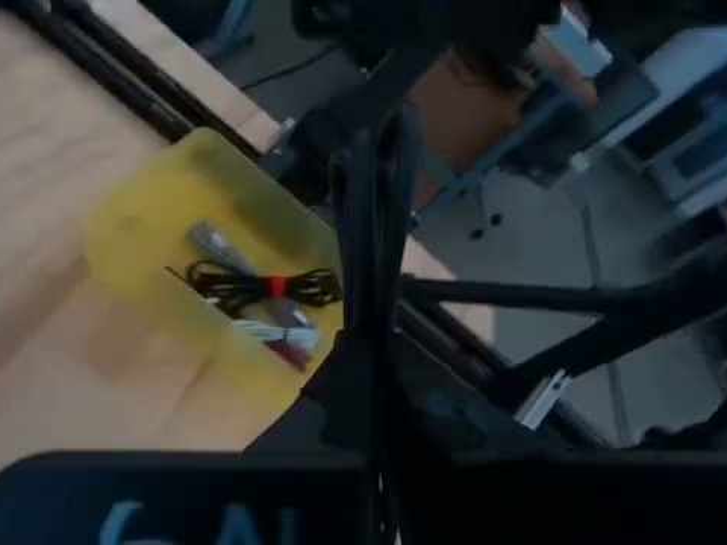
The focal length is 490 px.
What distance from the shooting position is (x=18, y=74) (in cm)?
46.3

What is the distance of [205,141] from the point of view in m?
0.501

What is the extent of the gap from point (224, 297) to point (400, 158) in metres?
0.381

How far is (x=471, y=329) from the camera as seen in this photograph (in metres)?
0.699

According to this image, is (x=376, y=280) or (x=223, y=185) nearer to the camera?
(x=376, y=280)

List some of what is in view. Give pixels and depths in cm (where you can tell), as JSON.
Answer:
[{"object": "bin", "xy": [149, 212], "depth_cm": 47.1}, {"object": "black cable", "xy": [243, 285]}]

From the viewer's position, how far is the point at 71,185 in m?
0.433

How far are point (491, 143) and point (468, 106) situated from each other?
184 mm

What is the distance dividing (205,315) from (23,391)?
135mm

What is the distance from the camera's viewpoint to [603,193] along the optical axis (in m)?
5.443

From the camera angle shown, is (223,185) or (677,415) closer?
(223,185)

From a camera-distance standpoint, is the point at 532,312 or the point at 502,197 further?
the point at 502,197

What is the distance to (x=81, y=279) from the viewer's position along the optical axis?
0.390 m

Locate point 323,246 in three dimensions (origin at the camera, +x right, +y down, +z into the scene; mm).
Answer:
(-46, -30, 550)

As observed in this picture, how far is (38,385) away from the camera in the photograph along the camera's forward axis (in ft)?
1.079

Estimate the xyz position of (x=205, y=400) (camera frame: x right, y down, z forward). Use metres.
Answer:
(-0.133, 0.108, 0.403)

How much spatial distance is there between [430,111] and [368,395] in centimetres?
213.2

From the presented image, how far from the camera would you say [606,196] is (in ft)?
17.874
